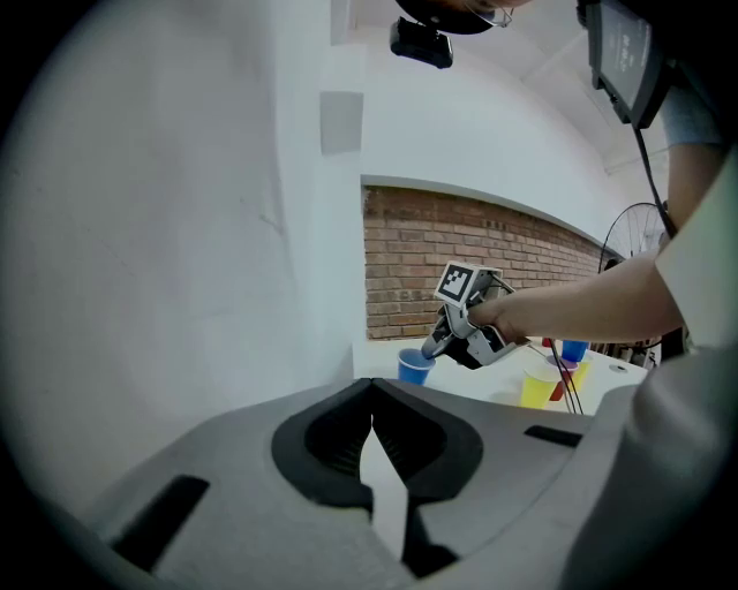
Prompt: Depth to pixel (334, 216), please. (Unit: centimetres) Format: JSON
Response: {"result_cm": 57.4}

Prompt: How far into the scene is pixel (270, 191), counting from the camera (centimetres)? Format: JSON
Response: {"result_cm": 20.0}

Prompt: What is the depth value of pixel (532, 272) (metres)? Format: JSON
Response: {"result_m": 0.943}

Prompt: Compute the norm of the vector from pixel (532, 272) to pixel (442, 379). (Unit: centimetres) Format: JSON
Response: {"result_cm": 116.5}

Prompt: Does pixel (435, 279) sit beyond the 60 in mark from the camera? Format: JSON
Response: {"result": false}

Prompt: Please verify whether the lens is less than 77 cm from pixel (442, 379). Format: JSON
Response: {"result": true}

